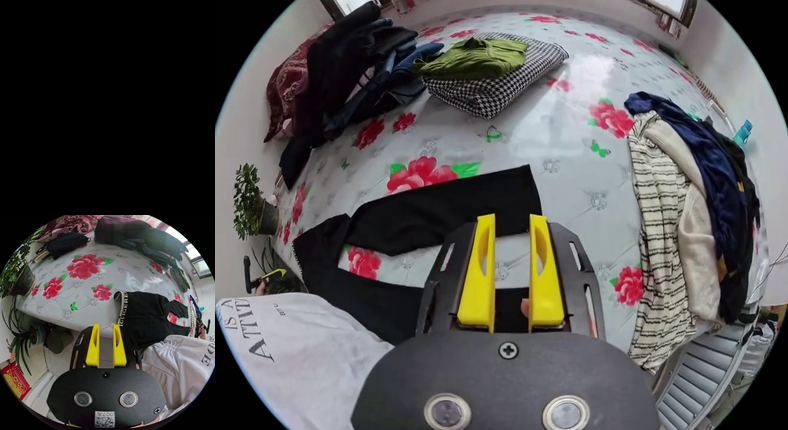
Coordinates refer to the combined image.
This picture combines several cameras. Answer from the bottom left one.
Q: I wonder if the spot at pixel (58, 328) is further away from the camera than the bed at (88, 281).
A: Yes.
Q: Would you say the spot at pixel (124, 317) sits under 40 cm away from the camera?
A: Yes.
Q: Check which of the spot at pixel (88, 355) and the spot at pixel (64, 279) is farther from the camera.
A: The spot at pixel (64, 279).
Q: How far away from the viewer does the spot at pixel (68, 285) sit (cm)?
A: 21.9 cm.
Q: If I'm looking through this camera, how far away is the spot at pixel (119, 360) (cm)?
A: 6.2 cm.
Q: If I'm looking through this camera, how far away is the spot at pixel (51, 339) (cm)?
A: 54.1 cm.
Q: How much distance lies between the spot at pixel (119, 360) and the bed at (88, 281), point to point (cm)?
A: 28.3 cm.
